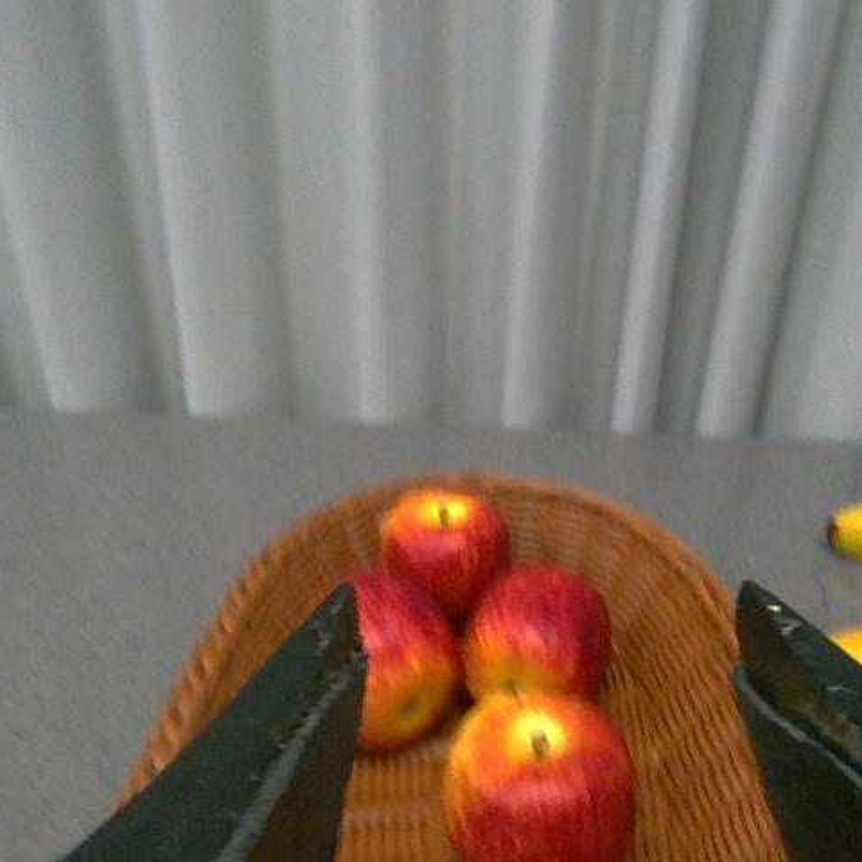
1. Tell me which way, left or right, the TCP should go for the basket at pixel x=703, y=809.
right
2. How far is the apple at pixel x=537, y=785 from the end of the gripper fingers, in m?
about 0.161 m
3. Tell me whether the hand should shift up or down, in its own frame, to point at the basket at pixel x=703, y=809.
down
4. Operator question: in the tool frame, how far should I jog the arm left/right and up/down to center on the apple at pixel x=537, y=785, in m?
0.012 m right and 0.146 m down
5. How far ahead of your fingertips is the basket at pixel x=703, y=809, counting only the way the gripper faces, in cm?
about 9.2 cm
